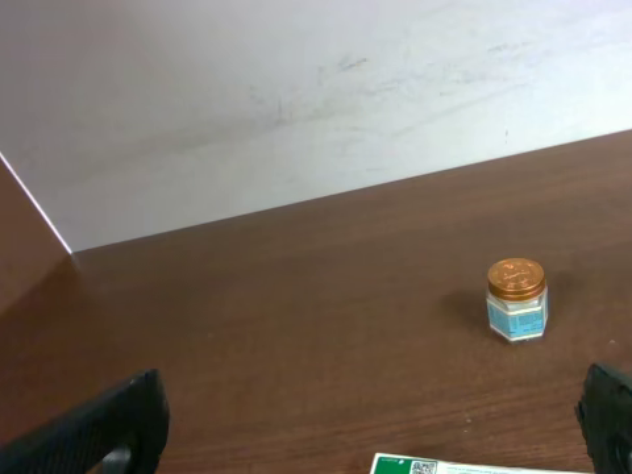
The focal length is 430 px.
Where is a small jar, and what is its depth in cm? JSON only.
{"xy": [518, 315], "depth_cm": 30.3}
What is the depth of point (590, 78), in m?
0.561
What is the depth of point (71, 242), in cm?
67.7
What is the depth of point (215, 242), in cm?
59.1
